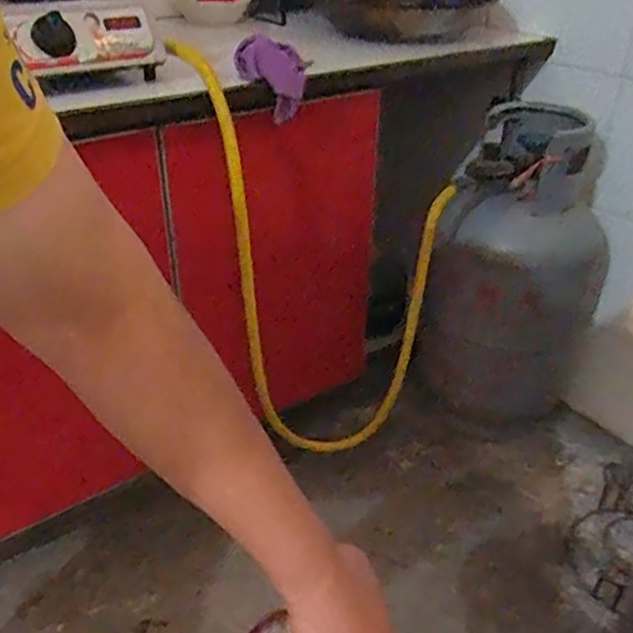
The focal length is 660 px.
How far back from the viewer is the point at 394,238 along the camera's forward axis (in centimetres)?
144.0

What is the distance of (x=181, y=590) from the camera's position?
110.9 centimetres

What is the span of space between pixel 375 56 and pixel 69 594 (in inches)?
44.53

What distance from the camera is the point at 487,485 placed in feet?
4.515

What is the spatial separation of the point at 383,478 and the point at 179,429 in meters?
1.004

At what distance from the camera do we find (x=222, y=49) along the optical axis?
133.9cm

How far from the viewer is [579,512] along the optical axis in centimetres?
131.1

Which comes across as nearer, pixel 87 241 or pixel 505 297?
pixel 87 241

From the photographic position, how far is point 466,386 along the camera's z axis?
1.399m

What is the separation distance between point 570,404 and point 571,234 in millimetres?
518

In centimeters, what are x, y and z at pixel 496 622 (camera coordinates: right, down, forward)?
(29.7, 50.4, 108.3)

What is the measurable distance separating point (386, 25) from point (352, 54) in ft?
0.278

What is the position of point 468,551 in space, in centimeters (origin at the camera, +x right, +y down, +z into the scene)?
(27.9, 43.1, 120.6)

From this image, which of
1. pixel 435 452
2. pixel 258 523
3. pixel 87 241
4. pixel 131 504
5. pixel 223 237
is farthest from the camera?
pixel 435 452

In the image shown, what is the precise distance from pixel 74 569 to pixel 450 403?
31.83 inches

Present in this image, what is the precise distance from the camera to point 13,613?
1.046 meters

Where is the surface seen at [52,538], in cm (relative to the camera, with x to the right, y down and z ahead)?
(-47.9, 40.2, 118.5)

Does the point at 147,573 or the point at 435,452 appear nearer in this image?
the point at 147,573

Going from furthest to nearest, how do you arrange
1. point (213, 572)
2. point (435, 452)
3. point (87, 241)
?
point (435, 452)
point (213, 572)
point (87, 241)

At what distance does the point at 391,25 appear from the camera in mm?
1308

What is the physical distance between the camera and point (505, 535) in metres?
1.238

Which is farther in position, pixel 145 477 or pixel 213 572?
pixel 145 477

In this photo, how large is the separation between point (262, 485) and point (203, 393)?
2.70 inches
